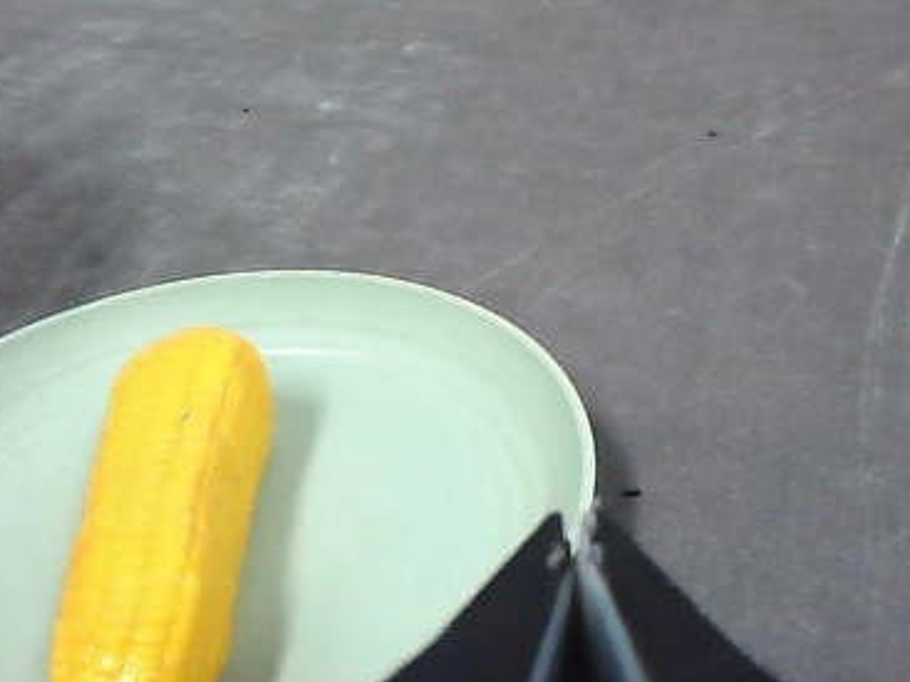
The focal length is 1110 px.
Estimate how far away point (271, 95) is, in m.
0.557
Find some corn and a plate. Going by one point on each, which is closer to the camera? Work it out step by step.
Corn: at (142, 638), depth ≈ 22.9 cm
Plate: at (435, 432), depth ≈ 32.5 cm
Depths: 22.9 < 32.5
Answer: corn
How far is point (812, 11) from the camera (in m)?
0.644
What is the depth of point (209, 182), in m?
0.479
